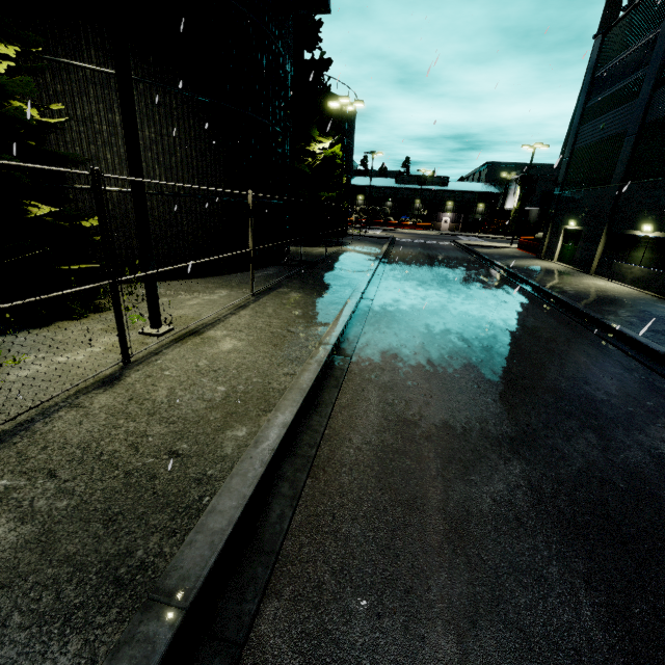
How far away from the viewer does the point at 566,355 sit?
26.1 ft

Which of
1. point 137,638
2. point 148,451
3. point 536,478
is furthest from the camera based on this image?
point 148,451

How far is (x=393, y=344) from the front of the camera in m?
7.94

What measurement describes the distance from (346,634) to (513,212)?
6633 cm

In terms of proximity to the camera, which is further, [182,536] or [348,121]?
[348,121]

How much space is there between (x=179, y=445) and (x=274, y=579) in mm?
2422

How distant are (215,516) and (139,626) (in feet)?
2.85

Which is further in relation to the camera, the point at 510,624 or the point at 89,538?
the point at 89,538

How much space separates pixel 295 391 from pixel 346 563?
2.53m

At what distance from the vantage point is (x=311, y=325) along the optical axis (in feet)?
30.4

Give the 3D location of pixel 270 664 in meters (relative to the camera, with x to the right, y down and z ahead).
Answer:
(-0.42, 2.27, 2.27)

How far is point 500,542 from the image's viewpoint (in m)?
3.24

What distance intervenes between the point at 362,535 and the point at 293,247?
2253cm

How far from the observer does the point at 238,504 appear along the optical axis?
123 inches

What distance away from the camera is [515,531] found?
337 centimetres

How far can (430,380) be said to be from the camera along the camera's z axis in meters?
6.32

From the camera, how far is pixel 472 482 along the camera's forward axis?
3953 mm

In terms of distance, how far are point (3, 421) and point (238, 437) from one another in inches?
111

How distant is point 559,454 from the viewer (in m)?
4.53

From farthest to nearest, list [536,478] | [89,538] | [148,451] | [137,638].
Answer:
[148,451] > [536,478] > [89,538] > [137,638]

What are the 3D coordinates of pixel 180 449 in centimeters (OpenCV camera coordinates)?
(-204, 157, 445)

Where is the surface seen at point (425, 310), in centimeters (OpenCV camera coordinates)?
(307, -74, 1098)

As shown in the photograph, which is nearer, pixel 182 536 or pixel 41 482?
pixel 182 536
